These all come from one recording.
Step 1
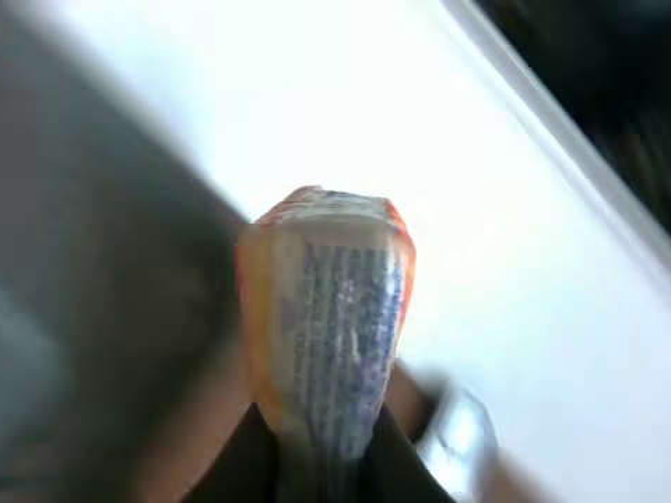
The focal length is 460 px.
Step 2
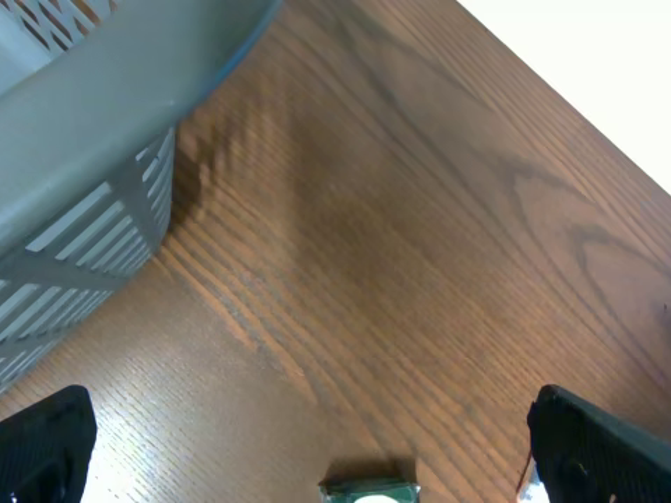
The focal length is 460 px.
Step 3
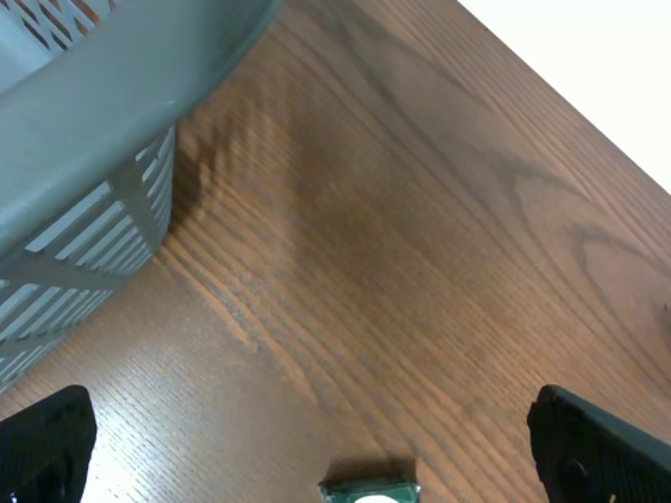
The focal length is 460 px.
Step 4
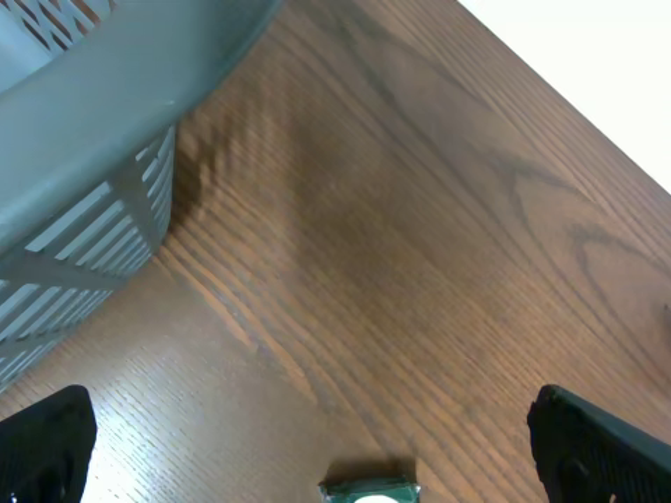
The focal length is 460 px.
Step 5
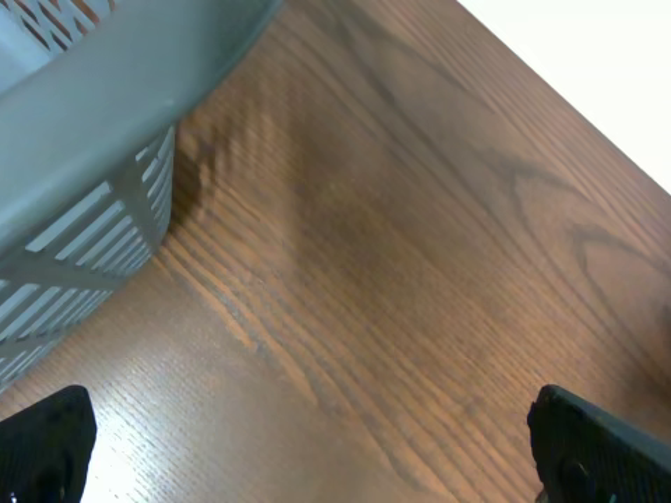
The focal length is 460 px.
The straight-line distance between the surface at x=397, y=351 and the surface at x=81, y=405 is 283 mm.
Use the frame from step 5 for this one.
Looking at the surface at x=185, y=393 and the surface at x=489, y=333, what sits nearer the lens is the surface at x=185, y=393.
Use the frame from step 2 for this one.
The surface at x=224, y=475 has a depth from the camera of 308 mm.
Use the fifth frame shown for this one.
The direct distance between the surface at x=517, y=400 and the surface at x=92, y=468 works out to 316 mm.
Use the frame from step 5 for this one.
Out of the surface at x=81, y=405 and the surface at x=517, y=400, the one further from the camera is the surface at x=517, y=400.
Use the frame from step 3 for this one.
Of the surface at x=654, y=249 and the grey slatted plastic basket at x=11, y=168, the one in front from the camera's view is the grey slatted plastic basket at x=11, y=168.
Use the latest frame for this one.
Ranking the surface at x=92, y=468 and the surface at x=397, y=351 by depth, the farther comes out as the surface at x=397, y=351.
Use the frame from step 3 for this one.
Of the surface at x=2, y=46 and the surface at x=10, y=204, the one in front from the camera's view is the surface at x=10, y=204.
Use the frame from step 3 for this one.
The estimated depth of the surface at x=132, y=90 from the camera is 83 mm.
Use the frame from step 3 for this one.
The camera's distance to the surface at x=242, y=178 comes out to 347 mm.
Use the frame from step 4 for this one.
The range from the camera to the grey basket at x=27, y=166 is 77 mm.
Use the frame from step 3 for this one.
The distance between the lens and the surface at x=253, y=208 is 345 mm.
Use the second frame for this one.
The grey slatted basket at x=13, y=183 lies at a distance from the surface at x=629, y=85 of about 452 mm.
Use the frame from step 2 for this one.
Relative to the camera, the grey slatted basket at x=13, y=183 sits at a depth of 76 mm.
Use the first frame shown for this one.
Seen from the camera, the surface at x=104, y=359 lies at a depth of 437 mm.
